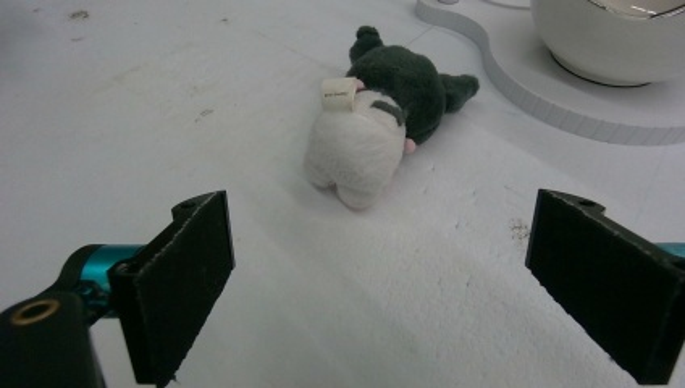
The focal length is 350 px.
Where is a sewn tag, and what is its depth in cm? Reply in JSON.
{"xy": [338, 88], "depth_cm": 16.6}
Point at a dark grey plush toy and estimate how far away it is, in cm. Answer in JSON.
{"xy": [396, 71], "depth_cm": 18.8}
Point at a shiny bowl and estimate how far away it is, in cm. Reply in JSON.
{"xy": [614, 39], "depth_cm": 20.5}
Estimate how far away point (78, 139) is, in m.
0.236
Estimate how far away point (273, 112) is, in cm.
24.9
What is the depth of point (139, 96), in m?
0.265
